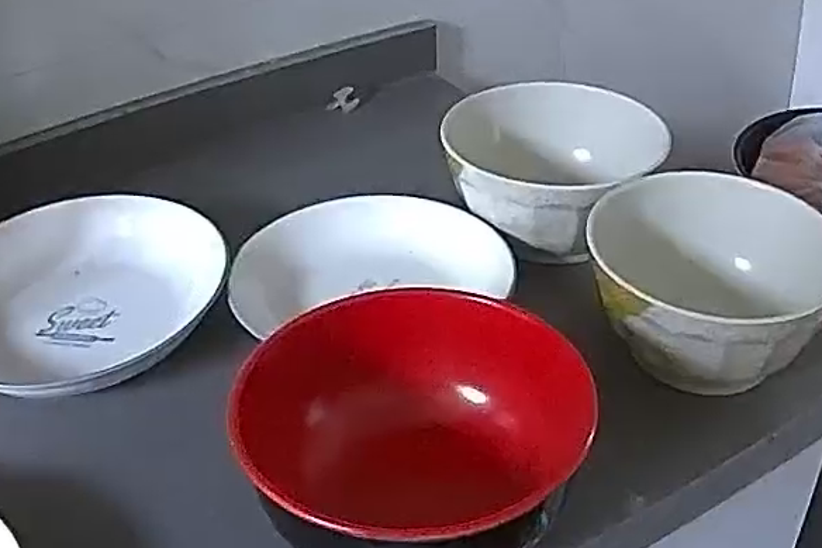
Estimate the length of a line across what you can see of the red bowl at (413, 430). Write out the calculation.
Actual size ≈ 16.7 cm
Edge pixels: (228, 414), (597, 414)
Apparent size = 597 − 228 = 369 px
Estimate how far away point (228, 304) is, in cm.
67.0
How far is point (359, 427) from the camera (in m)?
0.534
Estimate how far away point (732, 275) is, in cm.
61.5
